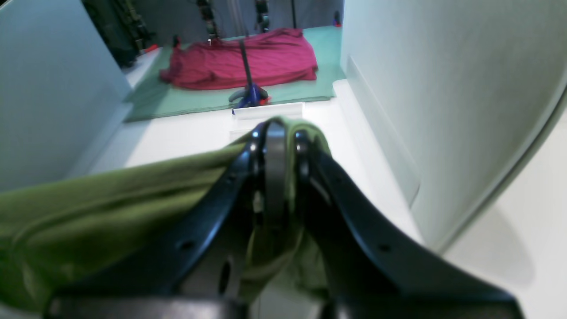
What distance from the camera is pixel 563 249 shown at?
0.438 meters

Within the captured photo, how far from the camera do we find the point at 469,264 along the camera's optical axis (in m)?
0.442

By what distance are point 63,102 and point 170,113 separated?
270 millimetres

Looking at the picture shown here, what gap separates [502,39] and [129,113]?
3.172ft

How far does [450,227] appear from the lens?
386 millimetres

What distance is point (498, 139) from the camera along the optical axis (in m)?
0.283

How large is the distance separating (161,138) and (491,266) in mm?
860

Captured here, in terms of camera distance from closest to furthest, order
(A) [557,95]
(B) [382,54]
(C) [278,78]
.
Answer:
1. (A) [557,95]
2. (B) [382,54]
3. (C) [278,78]

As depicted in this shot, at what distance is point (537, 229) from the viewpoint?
1.532 feet

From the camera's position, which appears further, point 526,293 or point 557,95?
point 526,293

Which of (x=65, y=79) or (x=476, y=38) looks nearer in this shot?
(x=476, y=38)

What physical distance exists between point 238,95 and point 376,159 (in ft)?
1.580

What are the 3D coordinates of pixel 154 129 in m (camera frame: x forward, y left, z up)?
(0.780, 0.418, 0.099)

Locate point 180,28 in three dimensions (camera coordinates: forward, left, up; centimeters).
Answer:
(108.4, 46.7, 58.9)

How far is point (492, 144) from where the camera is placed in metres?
0.293

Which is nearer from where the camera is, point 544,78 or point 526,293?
point 544,78

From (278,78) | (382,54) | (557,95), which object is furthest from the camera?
(278,78)

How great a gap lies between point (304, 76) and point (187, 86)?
42.7 centimetres

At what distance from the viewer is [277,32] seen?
1073 millimetres

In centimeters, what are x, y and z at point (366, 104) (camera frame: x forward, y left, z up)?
(69.0, -23.4, 15.8)

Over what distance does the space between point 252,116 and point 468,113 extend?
56.0 centimetres

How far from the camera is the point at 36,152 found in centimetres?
56.5

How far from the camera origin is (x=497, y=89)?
278 mm
